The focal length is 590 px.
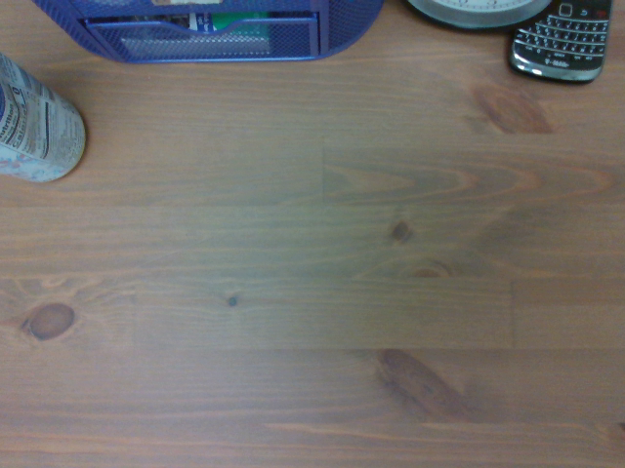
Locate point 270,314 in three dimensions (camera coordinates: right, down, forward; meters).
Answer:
(-0.027, 0.054, 0.371)

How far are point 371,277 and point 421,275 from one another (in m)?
0.031

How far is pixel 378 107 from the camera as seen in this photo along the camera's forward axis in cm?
37.6

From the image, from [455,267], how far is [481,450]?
11.3cm

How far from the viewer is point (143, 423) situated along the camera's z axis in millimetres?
368

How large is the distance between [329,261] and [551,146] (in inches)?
6.18

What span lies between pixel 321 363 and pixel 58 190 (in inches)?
7.79

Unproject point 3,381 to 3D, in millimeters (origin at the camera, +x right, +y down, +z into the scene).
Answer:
(-192, 95, 370)

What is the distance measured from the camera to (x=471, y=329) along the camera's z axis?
37.0 centimetres

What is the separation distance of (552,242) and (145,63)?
0.279m

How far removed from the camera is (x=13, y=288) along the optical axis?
0.372 m

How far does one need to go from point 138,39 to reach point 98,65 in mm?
47

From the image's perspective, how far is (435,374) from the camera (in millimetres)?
369

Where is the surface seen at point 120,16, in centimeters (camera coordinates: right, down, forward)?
(-10.3, -11.4, 32.0)

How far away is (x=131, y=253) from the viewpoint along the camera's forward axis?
0.373m

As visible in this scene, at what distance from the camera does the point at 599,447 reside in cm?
36.7

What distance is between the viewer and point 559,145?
14.76 inches

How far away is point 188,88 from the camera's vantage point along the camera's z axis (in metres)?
0.378
